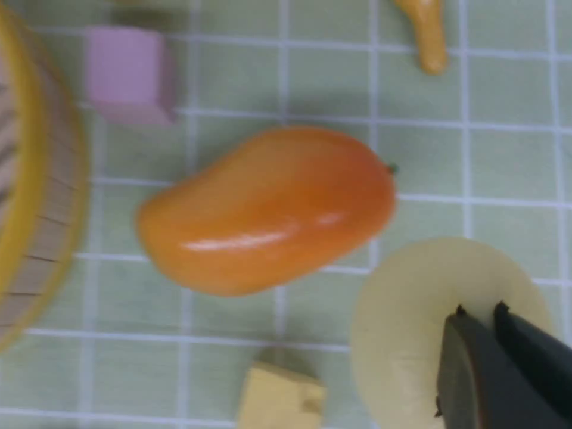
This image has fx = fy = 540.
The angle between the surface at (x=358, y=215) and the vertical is 50°.
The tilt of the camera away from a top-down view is 7°.
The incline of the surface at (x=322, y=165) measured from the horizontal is 13°.
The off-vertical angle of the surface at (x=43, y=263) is 1°.
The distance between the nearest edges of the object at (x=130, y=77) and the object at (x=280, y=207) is 4 cm.
